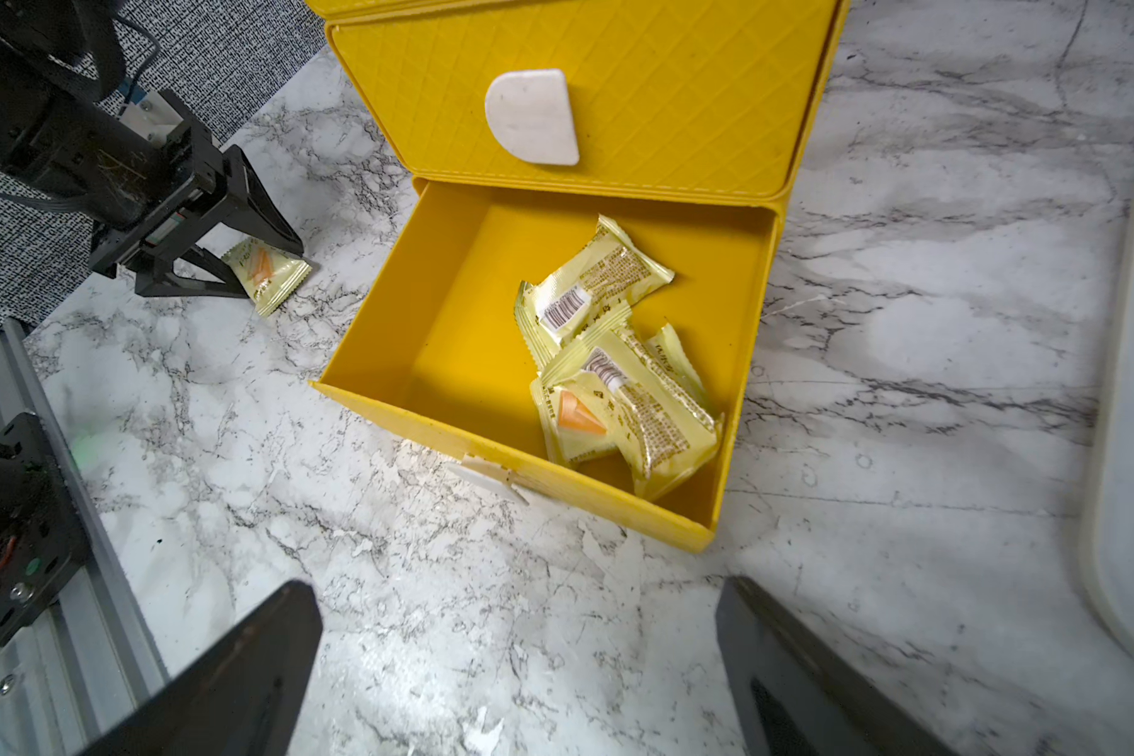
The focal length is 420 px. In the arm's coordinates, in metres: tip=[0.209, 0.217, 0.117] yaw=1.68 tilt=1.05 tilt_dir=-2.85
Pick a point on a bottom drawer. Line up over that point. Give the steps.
Bottom drawer: pixel (433, 368)
Spot straight below the gripper: (593, 630)
Error right in the picture ≈ -0.089 m
Error up in the picture ≈ 0.135 m
Picture right, in the arm's axes = (cos(yaw), sin(yaw)) = (cos(1.68), sin(1.68)) = (-0.109, 0.994)
Picture up, in the arm's axes = (-sin(yaw), cos(yaw)) = (-0.994, -0.109)
Move = error right * picture right + error up * picture up = -0.089 * (-0.109, 0.994) + 0.135 * (-0.994, -0.109) = (-0.124, -0.103) m
New position = tip + move = (0.209, 0.217) + (-0.124, -0.103) = (0.085, 0.114) m
Length of the move = sqrt((-0.124)^2 + (-0.103)^2) = 0.161 m
Already lined up (within 0.02 m)? 0.161 >= 0.02, so no
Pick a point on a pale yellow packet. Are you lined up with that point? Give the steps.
Pale yellow packet: pixel (269, 271)
Spot straight below the gripper: (593, 630)
Error right in the picture ≈ -0.240 m
Error up in the picture ≈ 0.239 m
Picture right, in the arm's axes = (cos(yaw), sin(yaw)) = (cos(1.68), sin(1.68)) = (-0.109, 0.994)
Picture up, in the arm's axes = (-sin(yaw), cos(yaw)) = (-0.994, -0.109)
Move = error right * picture right + error up * picture up = -0.240 * (-0.109, 0.994) + 0.239 * (-0.994, -0.109) = (-0.211, -0.265) m
New position = tip + move = (0.209, 0.217) + (-0.211, -0.265) = (-0.002, -0.048) m
Length of the move = sqrt((-0.211)^2 + (-0.265)^2) = 0.339 m
Lined up (within 0.02 m)? 0.339 >= 0.02, so no
